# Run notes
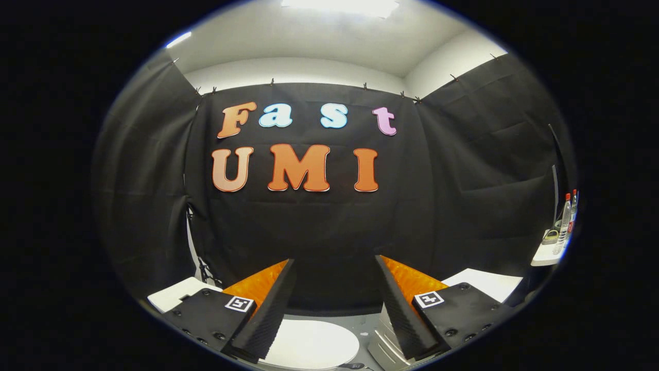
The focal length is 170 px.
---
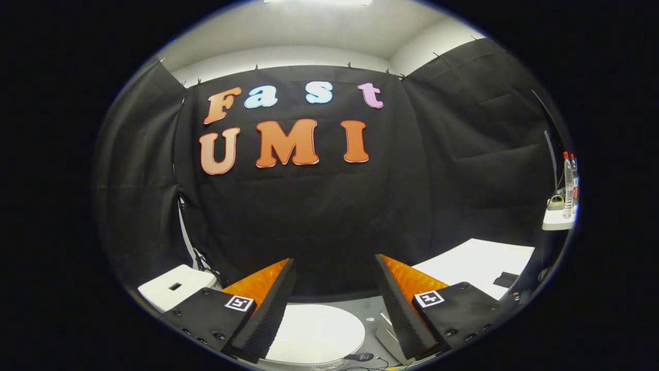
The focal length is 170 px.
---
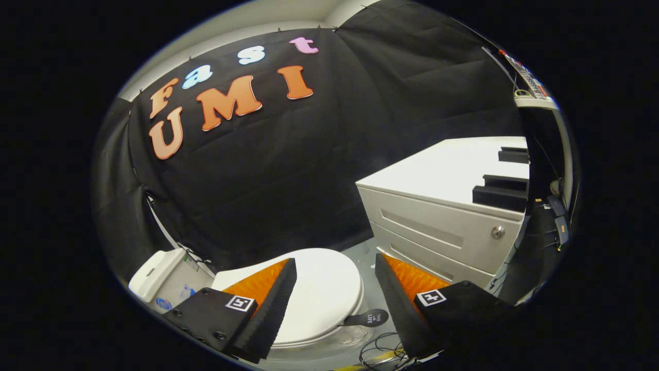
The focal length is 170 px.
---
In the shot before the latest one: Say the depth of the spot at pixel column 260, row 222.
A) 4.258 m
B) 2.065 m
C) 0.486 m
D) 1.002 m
D) 1.002 m
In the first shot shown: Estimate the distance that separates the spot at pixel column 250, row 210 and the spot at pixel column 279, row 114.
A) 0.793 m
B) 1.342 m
A) 0.793 m
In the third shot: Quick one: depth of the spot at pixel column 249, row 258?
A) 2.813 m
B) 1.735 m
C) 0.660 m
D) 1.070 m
D) 1.070 m
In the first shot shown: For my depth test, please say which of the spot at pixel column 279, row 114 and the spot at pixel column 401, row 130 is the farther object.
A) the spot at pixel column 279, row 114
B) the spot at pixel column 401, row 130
B) the spot at pixel column 401, row 130
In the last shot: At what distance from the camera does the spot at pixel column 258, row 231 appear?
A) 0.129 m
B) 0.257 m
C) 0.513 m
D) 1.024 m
D) 1.024 m
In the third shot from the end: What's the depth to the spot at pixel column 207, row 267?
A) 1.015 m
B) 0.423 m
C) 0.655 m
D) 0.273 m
A) 1.015 m
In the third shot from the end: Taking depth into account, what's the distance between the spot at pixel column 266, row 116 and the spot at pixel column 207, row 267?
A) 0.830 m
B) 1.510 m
B) 1.510 m
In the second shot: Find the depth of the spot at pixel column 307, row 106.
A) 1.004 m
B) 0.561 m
A) 1.004 m
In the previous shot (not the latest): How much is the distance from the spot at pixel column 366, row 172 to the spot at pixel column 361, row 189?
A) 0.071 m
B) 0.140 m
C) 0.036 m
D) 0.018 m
B) 0.140 m
